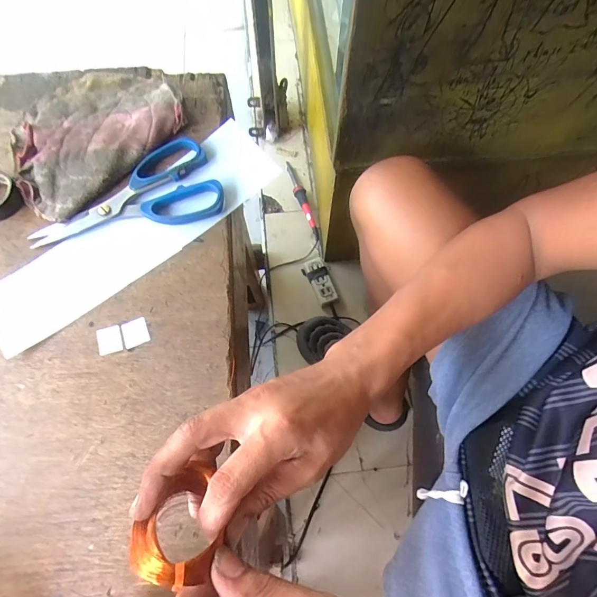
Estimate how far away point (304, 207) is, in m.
0.894
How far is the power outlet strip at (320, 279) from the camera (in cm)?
83.3
